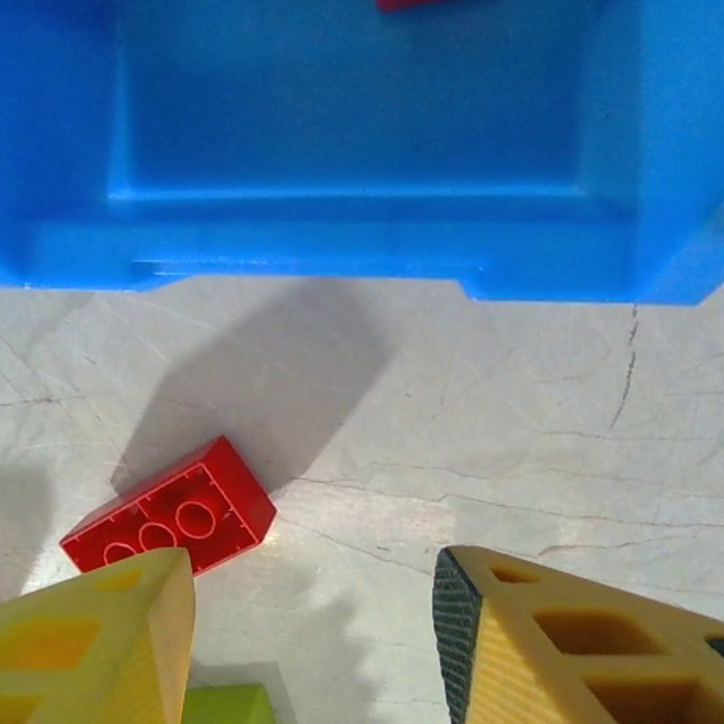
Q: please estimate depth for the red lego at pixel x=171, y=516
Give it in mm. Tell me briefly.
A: Somewhere near 195mm.
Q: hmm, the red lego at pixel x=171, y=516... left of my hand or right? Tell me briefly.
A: The red lego at pixel x=171, y=516? left.
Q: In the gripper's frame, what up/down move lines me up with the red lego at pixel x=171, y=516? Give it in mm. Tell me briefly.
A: Move 62mm down.
